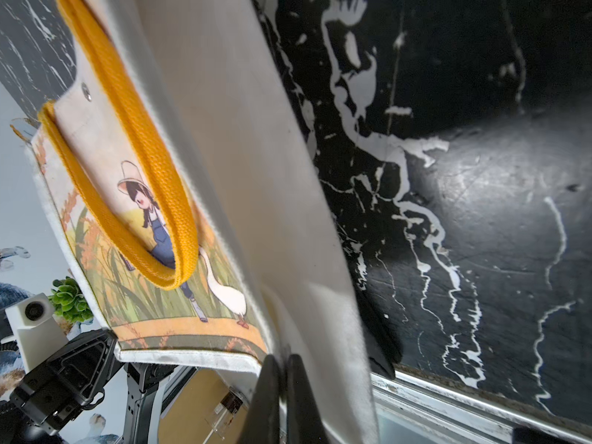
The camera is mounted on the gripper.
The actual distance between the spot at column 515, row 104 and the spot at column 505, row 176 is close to 2.6 cm.
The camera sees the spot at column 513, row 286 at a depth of 12.5 cm.
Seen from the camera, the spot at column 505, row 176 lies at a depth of 10.3 cm.
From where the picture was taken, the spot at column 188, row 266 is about 14.2 cm away.
